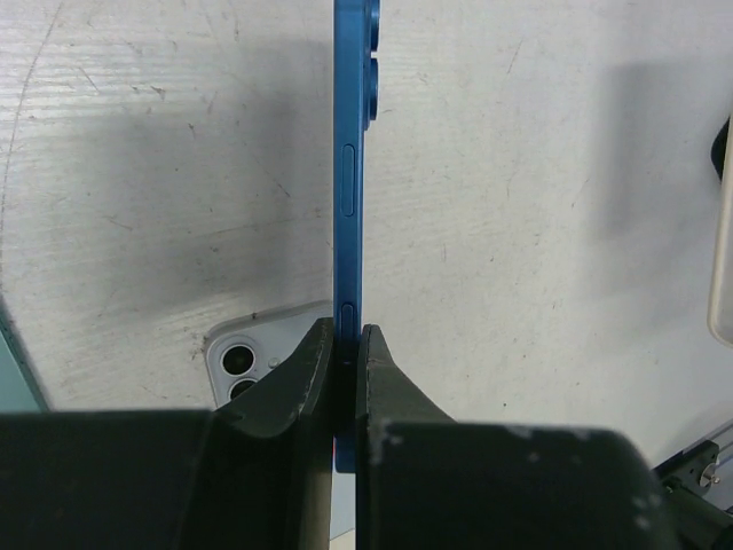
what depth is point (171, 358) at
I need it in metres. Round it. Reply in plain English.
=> I'd estimate 0.20 m.
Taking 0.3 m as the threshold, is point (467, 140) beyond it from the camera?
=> no
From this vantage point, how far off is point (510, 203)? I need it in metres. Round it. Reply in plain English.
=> Close to 0.26 m.
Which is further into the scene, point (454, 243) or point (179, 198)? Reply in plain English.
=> The more distant is point (454, 243).
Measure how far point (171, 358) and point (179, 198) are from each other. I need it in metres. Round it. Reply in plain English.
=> About 0.07 m apart.
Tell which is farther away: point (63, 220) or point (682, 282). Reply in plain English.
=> My answer is point (682, 282).
